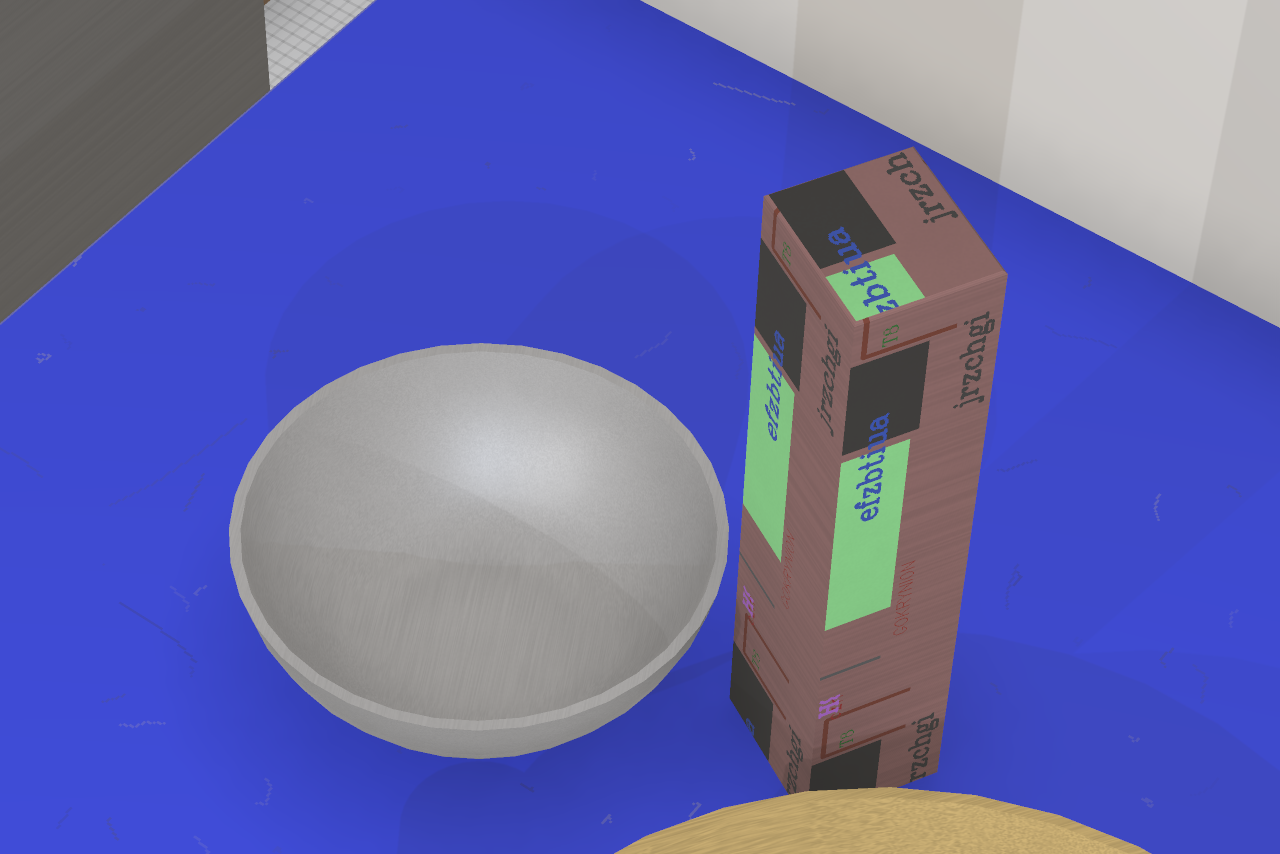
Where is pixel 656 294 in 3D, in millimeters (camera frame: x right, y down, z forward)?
(5, -39, 1081)

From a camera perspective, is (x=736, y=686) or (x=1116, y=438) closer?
(x=736, y=686)

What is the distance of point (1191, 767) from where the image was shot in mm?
975

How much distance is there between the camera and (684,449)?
98.2cm

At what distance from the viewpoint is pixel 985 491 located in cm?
103.5

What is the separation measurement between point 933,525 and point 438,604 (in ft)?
0.56

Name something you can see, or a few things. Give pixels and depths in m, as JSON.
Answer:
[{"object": "bowl", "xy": [479, 547], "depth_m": 1.012}]

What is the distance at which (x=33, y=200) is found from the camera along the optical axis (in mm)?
1263

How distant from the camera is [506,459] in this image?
3.326ft

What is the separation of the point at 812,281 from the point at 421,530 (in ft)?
0.71

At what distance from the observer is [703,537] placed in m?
0.97

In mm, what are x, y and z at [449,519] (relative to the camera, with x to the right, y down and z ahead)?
(-52, 25, 1014)

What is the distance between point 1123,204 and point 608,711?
0.836 ft

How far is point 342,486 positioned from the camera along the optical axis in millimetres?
1001

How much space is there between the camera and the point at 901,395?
842 mm

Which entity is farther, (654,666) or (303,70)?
(303,70)
